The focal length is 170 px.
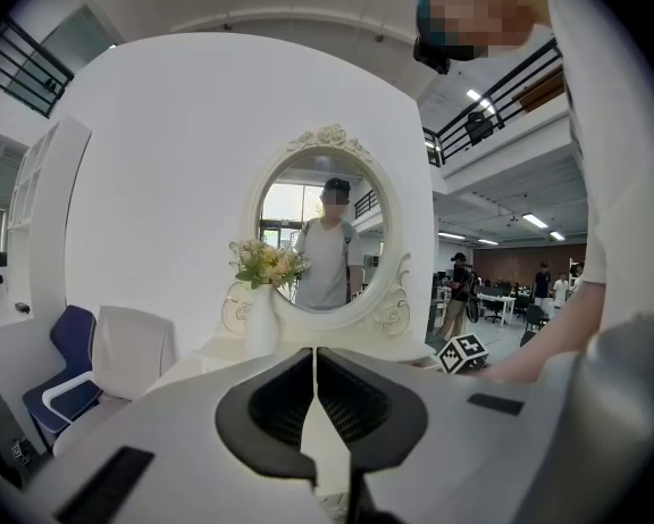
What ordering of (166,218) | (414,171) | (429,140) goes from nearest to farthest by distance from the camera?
(166,218) → (414,171) → (429,140)

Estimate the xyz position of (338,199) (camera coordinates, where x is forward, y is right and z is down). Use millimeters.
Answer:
(605, 45, -227)

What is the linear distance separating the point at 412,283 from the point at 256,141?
0.77m

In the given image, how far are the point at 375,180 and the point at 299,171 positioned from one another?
274 mm

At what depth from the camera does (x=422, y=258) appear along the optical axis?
25.51 inches

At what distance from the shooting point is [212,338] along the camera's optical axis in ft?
1.56

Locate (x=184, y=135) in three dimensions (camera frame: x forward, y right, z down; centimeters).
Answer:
(44.9, -53.9, -49.8)

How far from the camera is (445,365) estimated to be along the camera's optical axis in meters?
0.30

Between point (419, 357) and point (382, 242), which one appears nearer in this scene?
point (419, 357)

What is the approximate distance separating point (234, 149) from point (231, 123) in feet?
0.42

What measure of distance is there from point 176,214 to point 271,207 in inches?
13.48

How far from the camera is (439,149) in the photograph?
2.77 meters

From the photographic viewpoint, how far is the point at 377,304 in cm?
57.8

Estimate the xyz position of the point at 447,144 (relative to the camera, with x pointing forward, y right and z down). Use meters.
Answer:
(2.730, 2.476, -2.369)

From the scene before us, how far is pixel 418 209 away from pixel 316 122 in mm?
514

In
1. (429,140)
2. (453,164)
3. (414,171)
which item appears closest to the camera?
(414,171)

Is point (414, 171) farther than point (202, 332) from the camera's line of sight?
Yes

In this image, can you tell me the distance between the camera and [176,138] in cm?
44.5

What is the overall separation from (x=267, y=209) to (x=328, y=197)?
0.723 ft

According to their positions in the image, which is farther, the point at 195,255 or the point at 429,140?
the point at 429,140

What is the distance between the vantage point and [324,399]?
0.09 m

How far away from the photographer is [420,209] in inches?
25.44

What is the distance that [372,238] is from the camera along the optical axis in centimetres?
61.9
